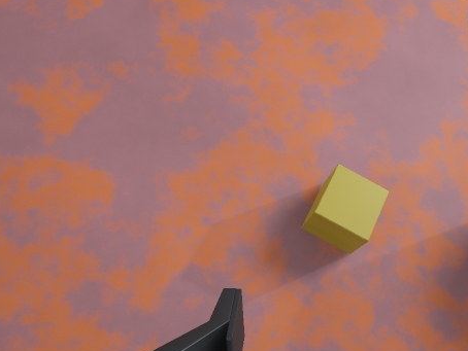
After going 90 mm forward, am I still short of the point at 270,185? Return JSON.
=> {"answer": true}
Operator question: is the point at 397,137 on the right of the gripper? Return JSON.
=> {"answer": true}
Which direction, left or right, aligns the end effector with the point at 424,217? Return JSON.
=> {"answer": "right"}
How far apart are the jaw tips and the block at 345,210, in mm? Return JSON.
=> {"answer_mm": 153}
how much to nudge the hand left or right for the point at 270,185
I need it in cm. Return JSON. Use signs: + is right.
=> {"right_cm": -4.8}
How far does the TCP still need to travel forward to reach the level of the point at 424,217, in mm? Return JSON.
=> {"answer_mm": 197}
